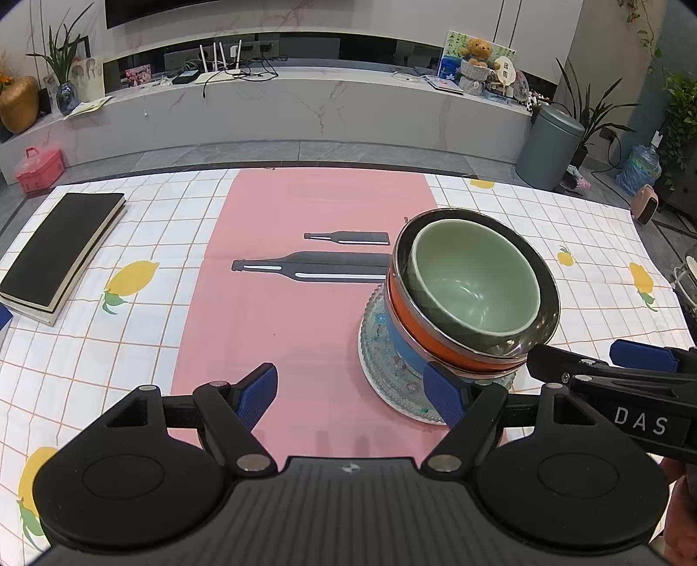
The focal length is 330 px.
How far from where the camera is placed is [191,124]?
4.033ft

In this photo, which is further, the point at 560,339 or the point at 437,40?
the point at 437,40

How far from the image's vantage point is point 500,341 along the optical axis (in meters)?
0.177

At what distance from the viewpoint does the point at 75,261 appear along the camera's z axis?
0.971 ft

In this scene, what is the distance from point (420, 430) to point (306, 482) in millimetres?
223

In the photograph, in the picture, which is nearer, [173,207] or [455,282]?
[455,282]

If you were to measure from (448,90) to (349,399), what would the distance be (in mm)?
1507

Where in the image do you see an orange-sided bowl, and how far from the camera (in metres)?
(418, 322), 0.187 metres

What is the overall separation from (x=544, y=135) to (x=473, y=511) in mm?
1661

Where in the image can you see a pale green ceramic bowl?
[475,279]

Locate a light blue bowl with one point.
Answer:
(403, 344)

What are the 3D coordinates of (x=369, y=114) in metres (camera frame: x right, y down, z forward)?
(0.087, -0.792, 1.305)

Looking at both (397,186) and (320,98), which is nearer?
(397,186)

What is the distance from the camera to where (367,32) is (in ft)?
3.889

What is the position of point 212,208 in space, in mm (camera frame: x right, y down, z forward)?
(-187, -112, 404)

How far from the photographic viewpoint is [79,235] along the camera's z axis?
1.046ft

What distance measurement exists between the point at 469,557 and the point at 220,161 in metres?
1.458

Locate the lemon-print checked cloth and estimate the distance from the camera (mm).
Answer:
[131,331], 277 mm

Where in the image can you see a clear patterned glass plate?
[384, 375]

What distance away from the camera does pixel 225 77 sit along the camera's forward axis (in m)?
1.126

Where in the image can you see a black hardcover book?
(57, 253)

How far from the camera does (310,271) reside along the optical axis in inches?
13.68

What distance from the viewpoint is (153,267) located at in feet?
1.083
